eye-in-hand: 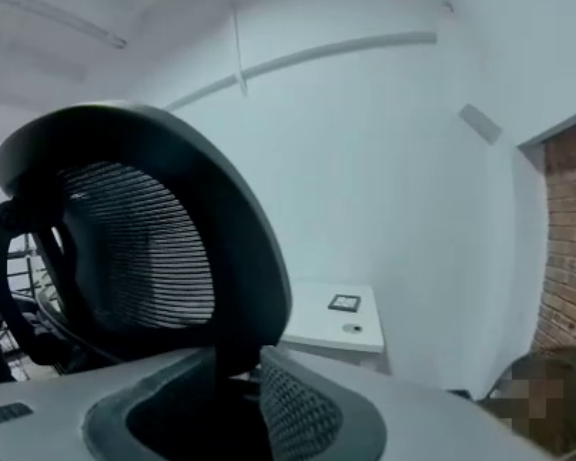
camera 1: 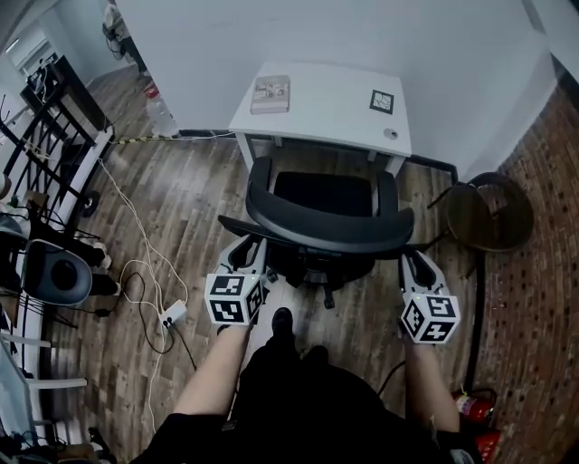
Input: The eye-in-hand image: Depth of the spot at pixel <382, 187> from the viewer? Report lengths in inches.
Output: 44.8 inches.
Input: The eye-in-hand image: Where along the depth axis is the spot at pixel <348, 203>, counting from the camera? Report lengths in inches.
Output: 46.9 inches.
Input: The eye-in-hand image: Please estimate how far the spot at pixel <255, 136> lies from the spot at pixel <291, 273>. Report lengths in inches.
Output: 34.9 inches.
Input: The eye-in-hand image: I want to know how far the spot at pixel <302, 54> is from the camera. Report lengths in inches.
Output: 46.0 inches.
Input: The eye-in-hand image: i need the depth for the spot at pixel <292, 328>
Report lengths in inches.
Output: 27.9 inches.
